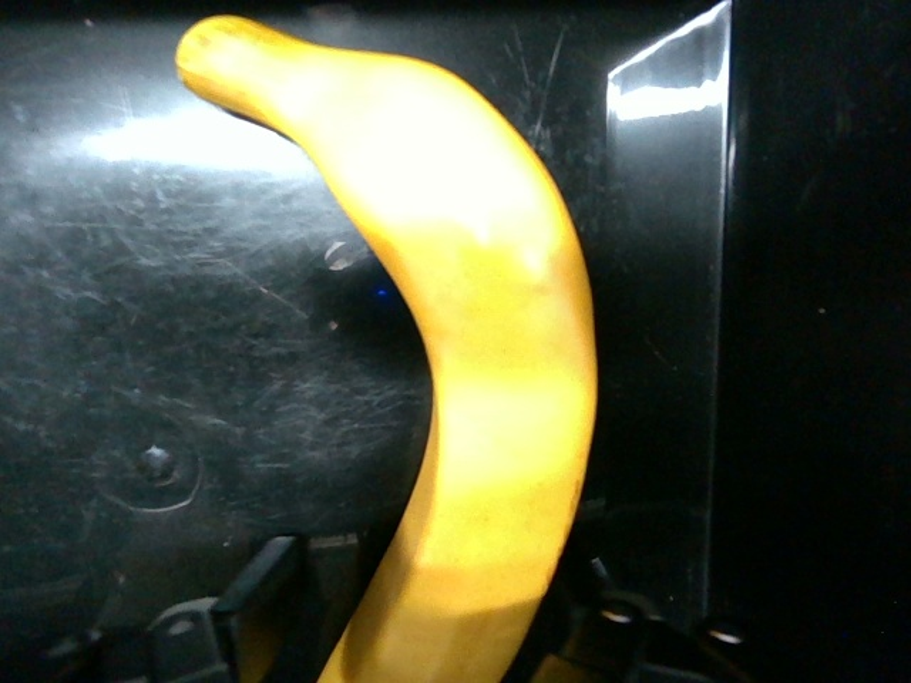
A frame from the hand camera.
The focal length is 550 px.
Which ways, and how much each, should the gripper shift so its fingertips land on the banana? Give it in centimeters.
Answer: right: 0.8, up: 9.7 and back: 5.4
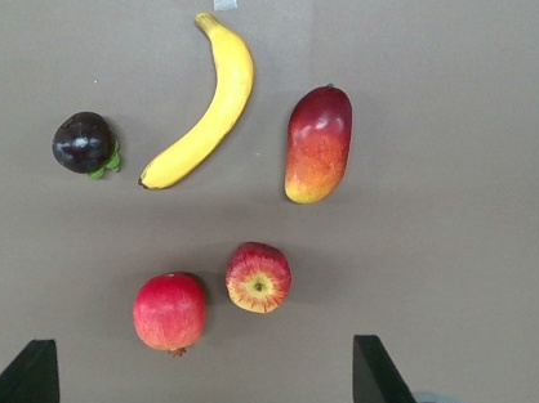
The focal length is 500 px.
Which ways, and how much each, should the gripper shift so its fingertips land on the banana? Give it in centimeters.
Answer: left: 4.0, up: 4.3 and forward: 35.0
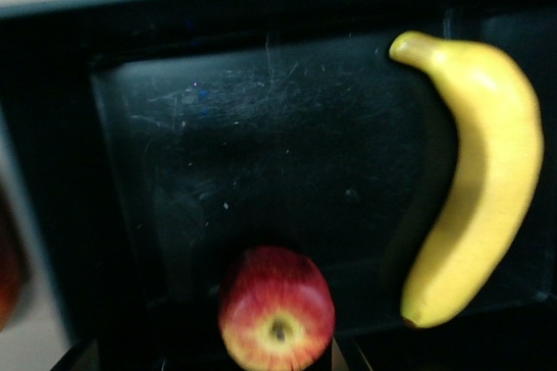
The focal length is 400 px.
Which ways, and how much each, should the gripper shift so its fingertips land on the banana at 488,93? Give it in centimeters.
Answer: right: 14.8, up: 11.5 and forward: 6.7
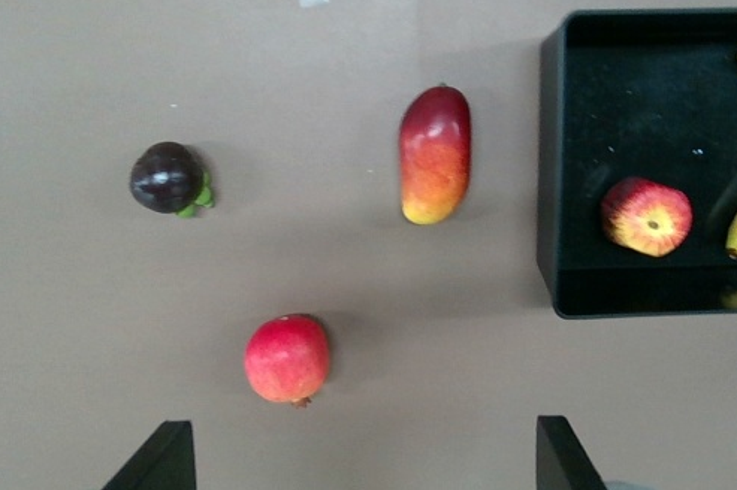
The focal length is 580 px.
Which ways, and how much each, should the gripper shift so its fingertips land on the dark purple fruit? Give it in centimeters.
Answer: left: 19.3, up: 5.9 and forward: 33.2
